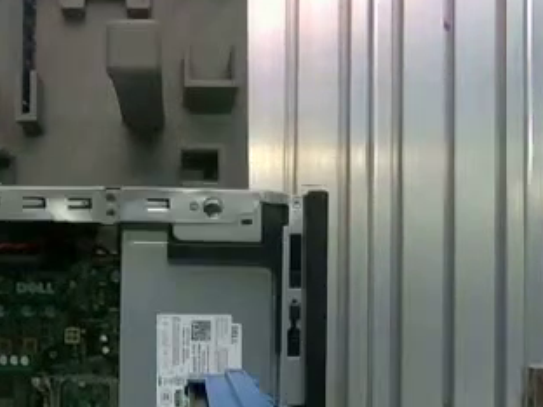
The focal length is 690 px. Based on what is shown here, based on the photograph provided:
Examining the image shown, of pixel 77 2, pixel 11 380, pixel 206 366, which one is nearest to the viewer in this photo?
pixel 206 366

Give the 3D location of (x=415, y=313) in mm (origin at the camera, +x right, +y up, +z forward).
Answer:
(106, -83, 522)

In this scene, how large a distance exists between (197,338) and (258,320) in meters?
0.032

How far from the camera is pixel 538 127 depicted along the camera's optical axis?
55.6 centimetres

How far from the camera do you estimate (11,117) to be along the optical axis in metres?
0.494

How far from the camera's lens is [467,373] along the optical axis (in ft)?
1.710

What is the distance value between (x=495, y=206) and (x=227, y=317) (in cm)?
28.1

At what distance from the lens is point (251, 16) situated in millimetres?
539

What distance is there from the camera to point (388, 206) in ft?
1.743

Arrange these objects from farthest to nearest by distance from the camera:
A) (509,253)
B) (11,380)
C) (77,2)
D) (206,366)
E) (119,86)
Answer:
(509,253)
(77,2)
(11,380)
(119,86)
(206,366)

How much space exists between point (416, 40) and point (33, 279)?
336 millimetres

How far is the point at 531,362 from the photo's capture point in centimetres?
52.9

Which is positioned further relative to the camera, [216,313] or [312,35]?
[312,35]

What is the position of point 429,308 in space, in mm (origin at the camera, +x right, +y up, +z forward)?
(117, -79, 524)

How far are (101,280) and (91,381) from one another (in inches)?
2.80

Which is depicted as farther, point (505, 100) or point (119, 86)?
point (505, 100)

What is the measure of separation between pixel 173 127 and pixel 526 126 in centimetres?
26.9

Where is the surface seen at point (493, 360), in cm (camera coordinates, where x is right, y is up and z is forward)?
(16.6, -11.9, 52.5)

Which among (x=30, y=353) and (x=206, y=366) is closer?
(x=206, y=366)

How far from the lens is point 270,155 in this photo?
1.722 feet

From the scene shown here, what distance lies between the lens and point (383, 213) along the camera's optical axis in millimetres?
530

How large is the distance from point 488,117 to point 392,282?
14.6 centimetres

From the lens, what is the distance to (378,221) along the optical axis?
52.8cm
